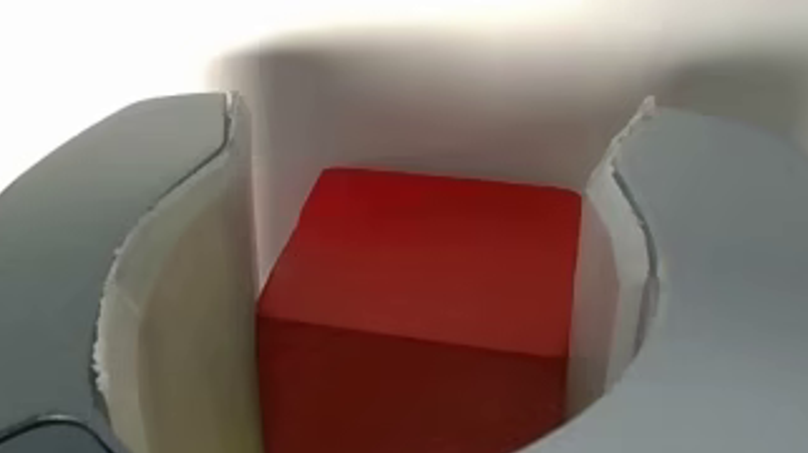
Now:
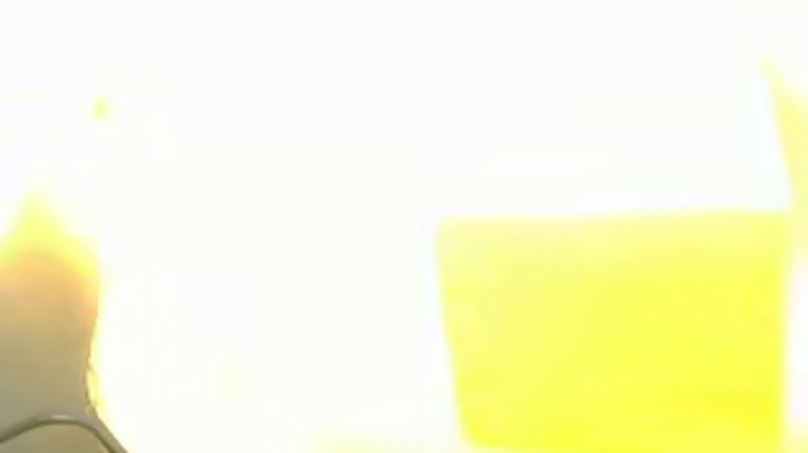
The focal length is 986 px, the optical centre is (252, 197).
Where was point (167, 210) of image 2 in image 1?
out of view
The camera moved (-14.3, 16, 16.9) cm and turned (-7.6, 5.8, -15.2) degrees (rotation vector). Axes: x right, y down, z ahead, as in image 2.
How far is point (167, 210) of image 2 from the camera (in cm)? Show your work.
Match in image 1: out of view, so can't triangulate
Estimated depth ~ 18.2 cm
